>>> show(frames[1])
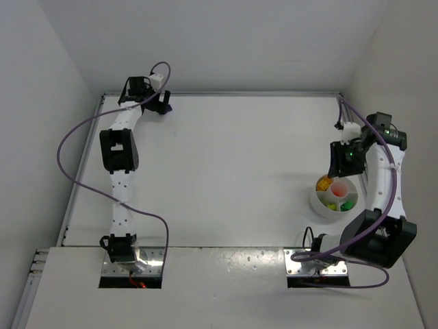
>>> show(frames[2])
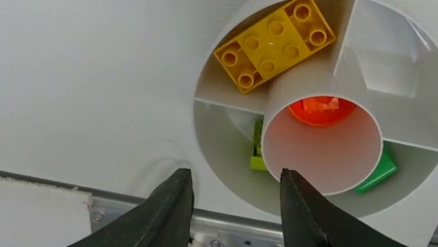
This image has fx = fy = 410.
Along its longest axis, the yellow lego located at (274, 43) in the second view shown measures 6.3 centimeters.
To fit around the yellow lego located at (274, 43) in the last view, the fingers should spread 3.2 centimeters.
